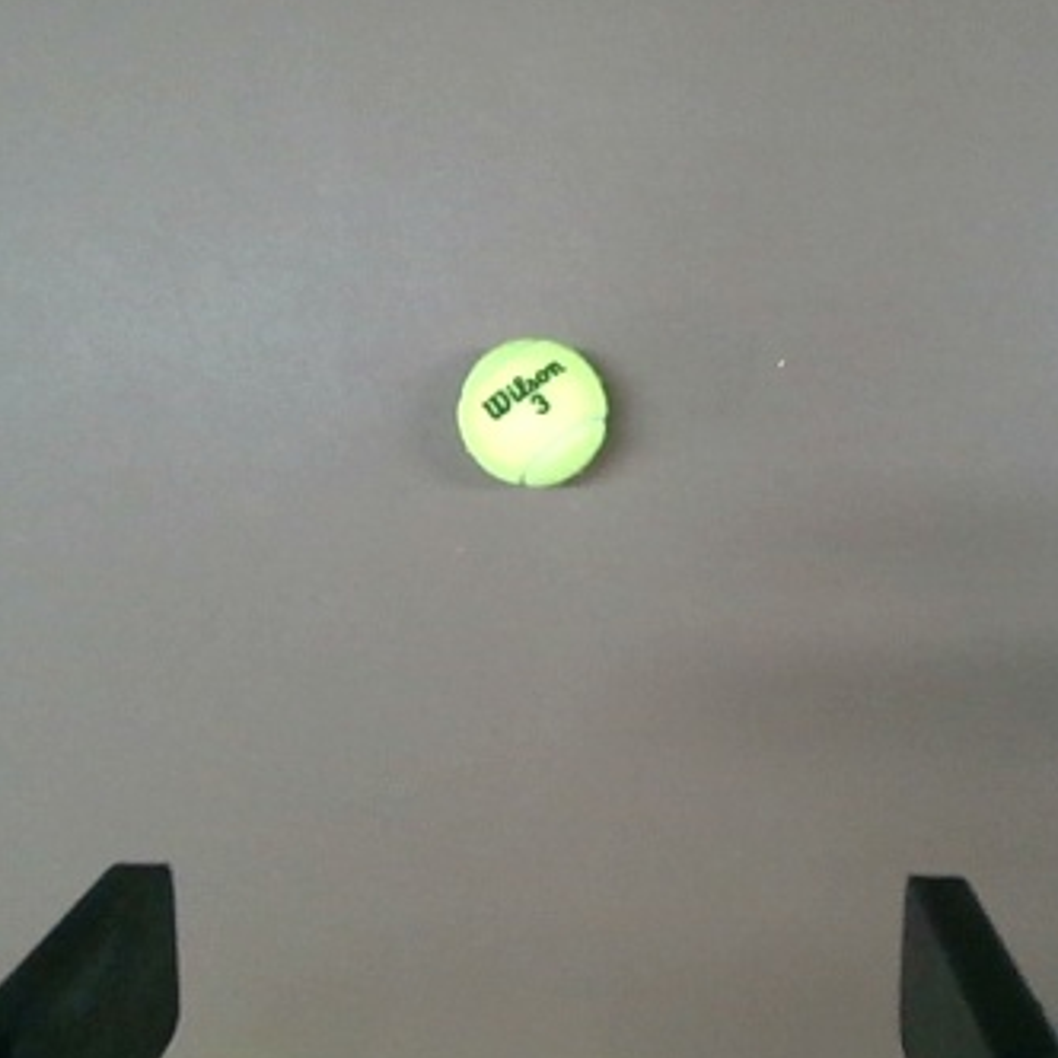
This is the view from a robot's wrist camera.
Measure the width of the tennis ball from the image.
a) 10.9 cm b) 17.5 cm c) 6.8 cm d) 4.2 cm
c) 6.8 cm
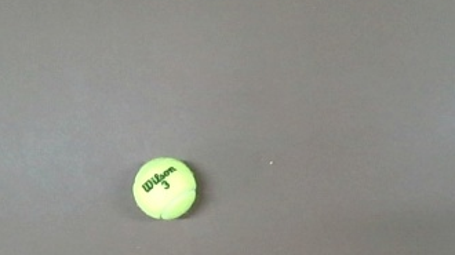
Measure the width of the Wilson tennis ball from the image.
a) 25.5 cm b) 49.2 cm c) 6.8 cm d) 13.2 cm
c) 6.8 cm
